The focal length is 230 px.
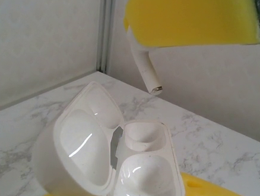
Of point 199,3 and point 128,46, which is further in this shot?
point 128,46

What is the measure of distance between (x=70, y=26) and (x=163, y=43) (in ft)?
2.216

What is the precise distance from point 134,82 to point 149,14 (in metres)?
0.772

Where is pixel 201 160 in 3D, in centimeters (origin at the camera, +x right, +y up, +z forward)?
(15.7, -13.7, 49.8)

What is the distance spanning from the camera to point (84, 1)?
705 millimetres

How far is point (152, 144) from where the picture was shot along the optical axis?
81 millimetres

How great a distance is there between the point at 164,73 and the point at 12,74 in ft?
1.452

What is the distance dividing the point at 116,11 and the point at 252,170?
0.621 meters

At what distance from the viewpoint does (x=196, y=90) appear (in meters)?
0.726

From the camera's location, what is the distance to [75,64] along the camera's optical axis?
2.555 feet

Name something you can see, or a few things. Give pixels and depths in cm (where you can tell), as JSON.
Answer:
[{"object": "stem", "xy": [147, 69]}, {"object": "lid", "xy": [75, 150], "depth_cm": 6.1}]

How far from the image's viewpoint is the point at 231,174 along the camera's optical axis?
1.546ft

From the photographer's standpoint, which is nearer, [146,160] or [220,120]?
[146,160]

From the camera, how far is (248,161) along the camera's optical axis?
1.698ft

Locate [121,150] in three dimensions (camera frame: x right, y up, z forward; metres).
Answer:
(-0.003, -0.017, 0.076)

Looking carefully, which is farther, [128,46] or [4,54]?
[128,46]

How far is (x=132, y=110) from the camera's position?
25.19 inches

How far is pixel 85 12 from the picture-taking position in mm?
728
